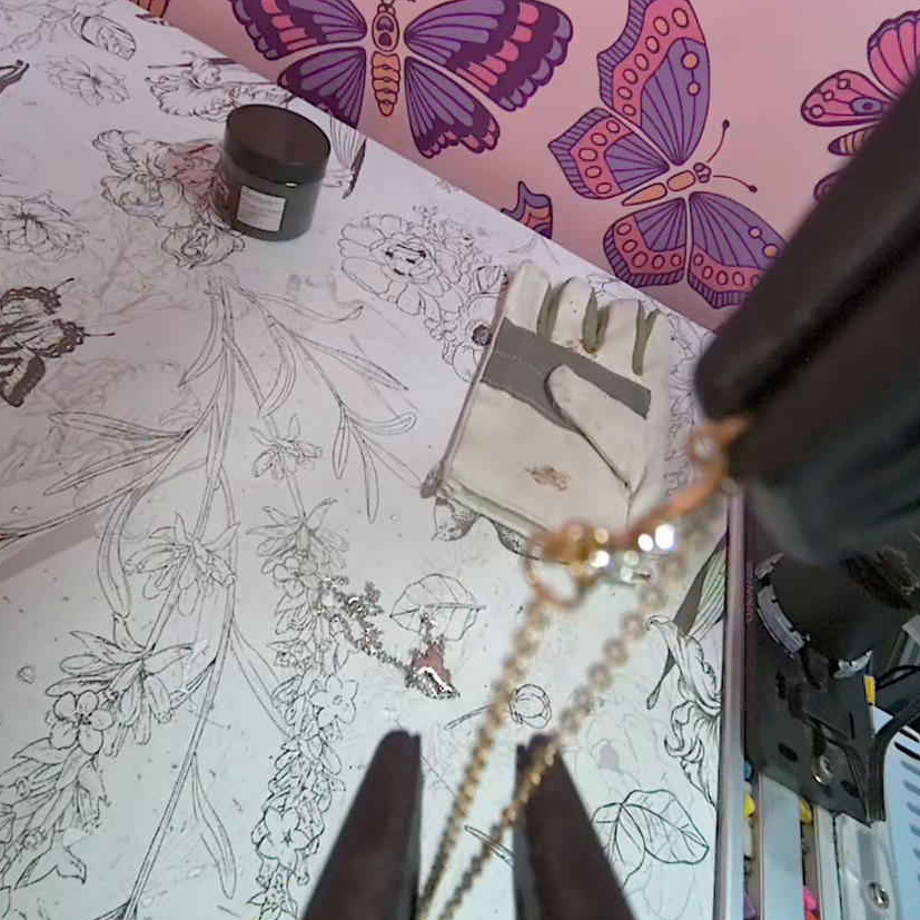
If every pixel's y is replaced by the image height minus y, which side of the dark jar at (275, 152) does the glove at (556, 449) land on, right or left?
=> right
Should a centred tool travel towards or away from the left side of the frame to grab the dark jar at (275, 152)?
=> towards
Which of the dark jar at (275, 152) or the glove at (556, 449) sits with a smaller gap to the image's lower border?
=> the glove
